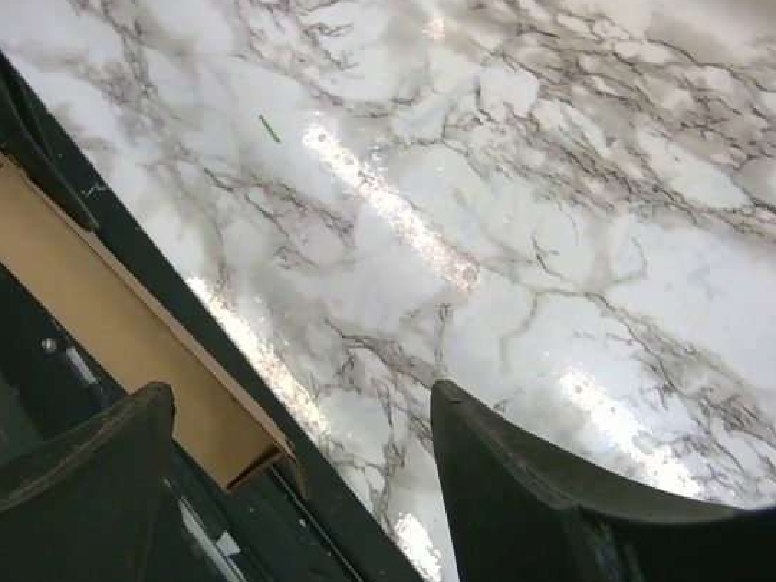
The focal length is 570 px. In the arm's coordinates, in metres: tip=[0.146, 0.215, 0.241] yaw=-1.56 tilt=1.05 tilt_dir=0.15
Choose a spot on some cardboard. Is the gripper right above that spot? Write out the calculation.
Cardboard: pixel (58, 260)
Spot straight below the gripper: (398, 403)
Gap right in the picture ≈ -0.082 m
Gap up in the picture ≈ 0.044 m
Picture right, in the arm's axes = (cos(yaw), sin(yaw)) = (cos(-1.56), sin(-1.56)) = (0.011, -1.000)
Picture up, in the arm's axes = (-sin(yaw), cos(yaw)) = (1.000, 0.011)
Move = gap right * picture right + gap up * picture up = -0.082 * (0.011, -1.000) + 0.044 * (1.000, 0.011) = (0.043, 0.082) m
New position = tip + move = (0.146, 0.215) + (0.043, 0.082) = (0.189, 0.297) m
Length of the move = sqrt(0.043^2 + 0.082^2) = 0.093 m
Lined up (within 0.02 m)? 0.093 >= 0.02, so no
